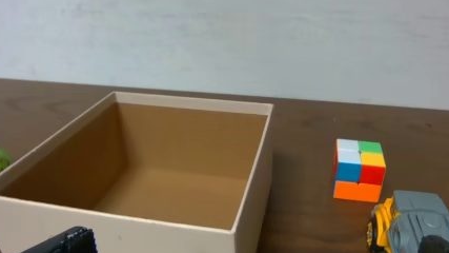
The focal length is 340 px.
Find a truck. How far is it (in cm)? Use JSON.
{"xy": [411, 217], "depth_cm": 26.0}
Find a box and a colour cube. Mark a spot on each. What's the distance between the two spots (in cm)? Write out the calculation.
Box: at (149, 173), depth ≈ 42.1 cm
Colour cube: at (358, 159), depth ≈ 36.1 cm
Difference in the image plane ≈ 23.9 cm
Depth difference = 42.1 − 36.1 = 6.0 cm
Straight-line distance = √(difference in the image plane² + depth difference²) = √(23.9² + 6.0²) = 24.6 cm
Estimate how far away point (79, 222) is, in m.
0.22
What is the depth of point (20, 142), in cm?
48.2
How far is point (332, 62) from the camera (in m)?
0.56
